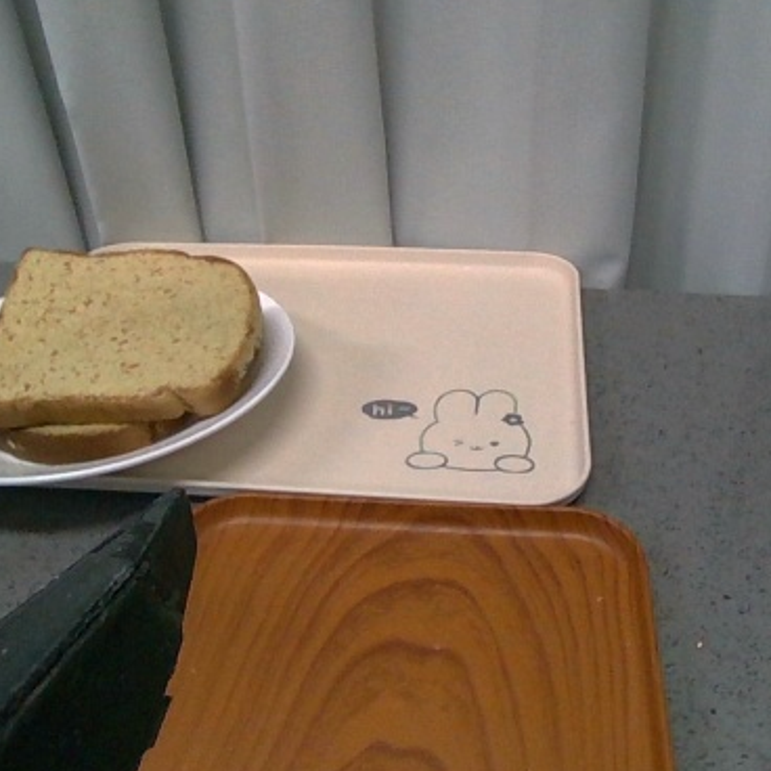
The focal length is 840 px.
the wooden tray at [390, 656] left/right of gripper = Left
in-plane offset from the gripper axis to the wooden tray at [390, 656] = 3.5 centimetres left, 22.7 centimetres down
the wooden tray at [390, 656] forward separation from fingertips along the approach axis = 15.6 centimetres
